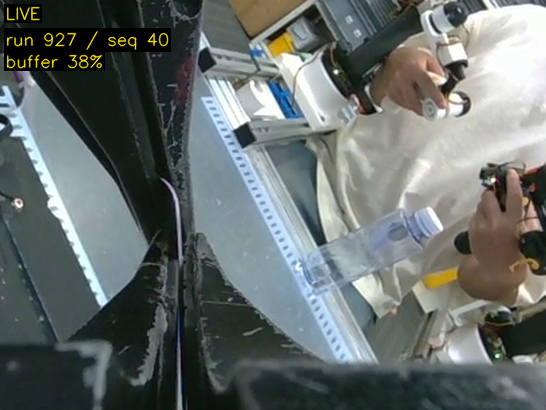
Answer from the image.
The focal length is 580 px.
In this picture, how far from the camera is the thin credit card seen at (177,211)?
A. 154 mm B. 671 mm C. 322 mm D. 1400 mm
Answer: A
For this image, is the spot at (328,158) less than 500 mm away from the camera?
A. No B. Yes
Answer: A
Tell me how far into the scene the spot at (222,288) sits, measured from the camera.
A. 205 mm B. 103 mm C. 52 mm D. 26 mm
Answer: B
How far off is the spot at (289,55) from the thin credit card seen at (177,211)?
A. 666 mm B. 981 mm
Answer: B
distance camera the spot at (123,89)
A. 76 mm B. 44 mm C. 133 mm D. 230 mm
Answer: C
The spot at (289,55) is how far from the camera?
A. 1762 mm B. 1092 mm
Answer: B
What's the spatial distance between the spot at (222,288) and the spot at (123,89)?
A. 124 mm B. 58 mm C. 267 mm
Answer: B
